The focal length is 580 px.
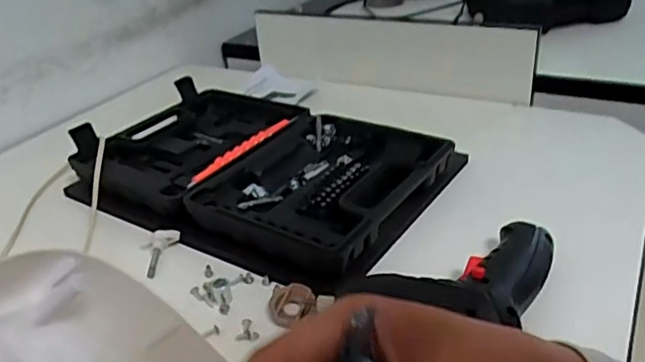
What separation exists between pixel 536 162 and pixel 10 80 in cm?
65.8

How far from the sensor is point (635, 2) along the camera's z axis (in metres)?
0.930

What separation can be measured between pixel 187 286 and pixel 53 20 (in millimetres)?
459

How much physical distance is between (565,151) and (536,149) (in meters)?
0.043

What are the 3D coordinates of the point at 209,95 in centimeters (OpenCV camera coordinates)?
(-14.1, -10.7, 72.2)

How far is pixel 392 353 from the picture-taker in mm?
181

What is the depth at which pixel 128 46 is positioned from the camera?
0.844 metres

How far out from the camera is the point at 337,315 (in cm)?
18.5

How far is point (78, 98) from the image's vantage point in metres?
0.815

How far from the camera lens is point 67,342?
0.726 feet

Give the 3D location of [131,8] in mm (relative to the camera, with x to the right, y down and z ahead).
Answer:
(-281, -254, 850)

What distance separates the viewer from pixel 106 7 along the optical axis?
2.645ft

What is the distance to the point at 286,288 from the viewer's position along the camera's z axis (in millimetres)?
430

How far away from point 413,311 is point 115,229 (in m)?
0.425

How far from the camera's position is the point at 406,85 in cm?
77.4

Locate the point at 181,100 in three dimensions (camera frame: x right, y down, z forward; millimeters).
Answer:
(-171, -98, 701)

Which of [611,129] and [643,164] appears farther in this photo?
[643,164]

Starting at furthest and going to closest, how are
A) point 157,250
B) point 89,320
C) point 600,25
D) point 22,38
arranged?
point 600,25 > point 22,38 > point 157,250 > point 89,320

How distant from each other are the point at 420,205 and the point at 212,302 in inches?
7.93

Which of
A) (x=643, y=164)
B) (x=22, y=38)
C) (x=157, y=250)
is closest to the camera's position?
(x=157, y=250)

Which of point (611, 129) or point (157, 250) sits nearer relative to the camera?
point (157, 250)

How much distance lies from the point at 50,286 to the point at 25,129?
61.3 centimetres

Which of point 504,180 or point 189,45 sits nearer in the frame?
point 504,180
